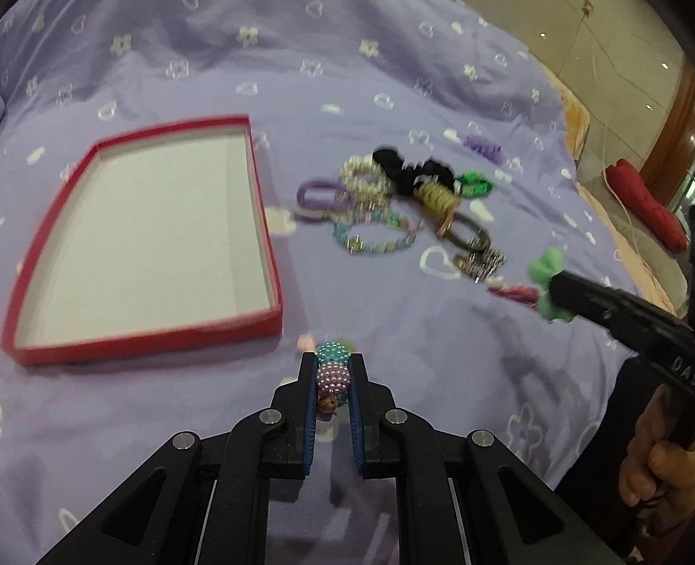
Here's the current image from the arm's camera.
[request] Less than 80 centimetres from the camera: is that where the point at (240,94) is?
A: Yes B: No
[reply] A
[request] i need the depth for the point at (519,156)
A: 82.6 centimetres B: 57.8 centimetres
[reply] B
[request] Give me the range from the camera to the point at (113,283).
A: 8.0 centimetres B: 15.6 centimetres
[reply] B
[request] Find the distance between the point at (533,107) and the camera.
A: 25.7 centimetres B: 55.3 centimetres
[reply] B
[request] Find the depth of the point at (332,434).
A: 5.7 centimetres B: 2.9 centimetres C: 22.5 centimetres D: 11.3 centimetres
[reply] D
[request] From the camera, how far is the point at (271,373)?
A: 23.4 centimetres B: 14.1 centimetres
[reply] B
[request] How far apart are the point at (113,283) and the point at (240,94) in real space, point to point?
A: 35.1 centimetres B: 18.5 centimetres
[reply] A
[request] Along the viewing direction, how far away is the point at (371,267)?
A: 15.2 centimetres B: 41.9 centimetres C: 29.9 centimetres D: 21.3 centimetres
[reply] D
